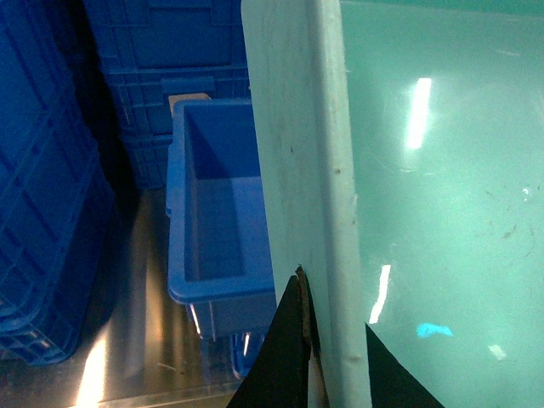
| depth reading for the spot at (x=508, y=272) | 0.178 m |
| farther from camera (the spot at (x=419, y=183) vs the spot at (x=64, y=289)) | the spot at (x=64, y=289) |
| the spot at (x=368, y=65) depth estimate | 0.177 m |
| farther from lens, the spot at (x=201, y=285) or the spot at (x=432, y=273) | the spot at (x=201, y=285) |
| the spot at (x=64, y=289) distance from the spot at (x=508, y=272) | 0.636 m |
